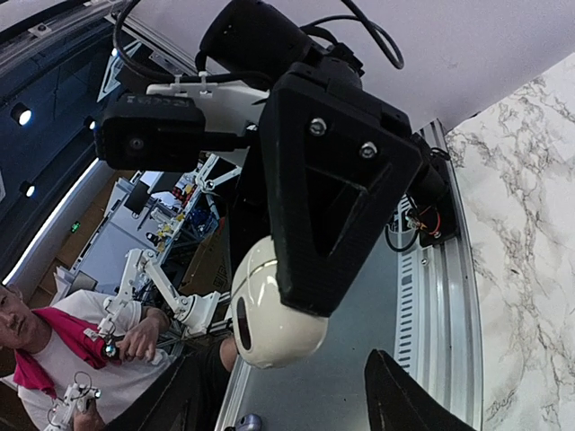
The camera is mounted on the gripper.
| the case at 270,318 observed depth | 3.4 in |
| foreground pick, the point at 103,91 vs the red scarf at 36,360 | the red scarf at 36,360 |
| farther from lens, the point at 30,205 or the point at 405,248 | the point at 30,205 |
